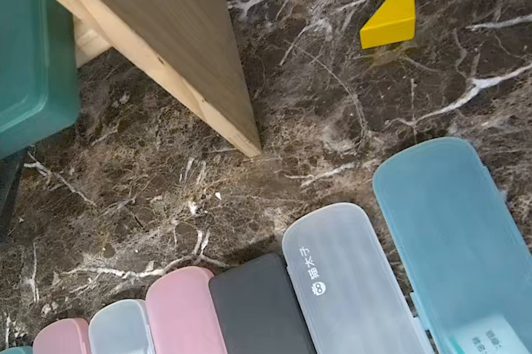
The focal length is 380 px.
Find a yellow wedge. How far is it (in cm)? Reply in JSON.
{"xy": [391, 19], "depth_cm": 30.7}
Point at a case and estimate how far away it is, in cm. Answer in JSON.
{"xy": [5, 56], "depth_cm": 16.7}
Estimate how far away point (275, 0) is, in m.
0.389
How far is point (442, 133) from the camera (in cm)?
30.1
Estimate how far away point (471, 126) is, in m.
0.294
